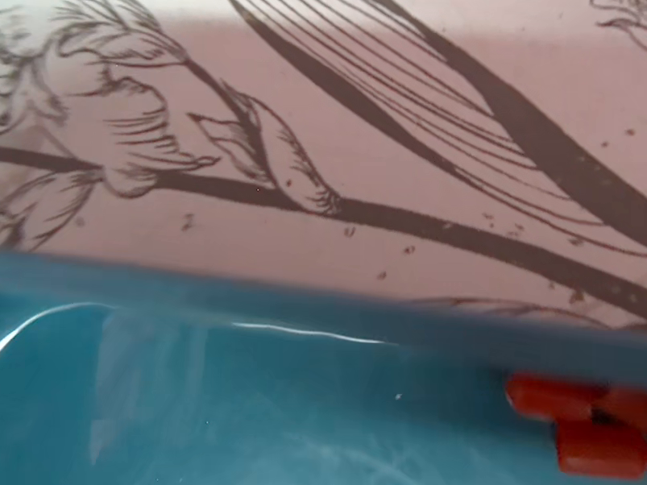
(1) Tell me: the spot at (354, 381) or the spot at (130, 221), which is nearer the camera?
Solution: The spot at (354, 381)
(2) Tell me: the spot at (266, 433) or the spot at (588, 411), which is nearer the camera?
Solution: The spot at (588, 411)
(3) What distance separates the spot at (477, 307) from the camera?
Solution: 13.0 cm
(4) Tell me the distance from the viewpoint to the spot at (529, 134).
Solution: 12.6 cm
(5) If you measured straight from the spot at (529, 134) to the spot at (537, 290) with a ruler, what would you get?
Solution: 3.5 cm
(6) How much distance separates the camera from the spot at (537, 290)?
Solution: 12.6 cm
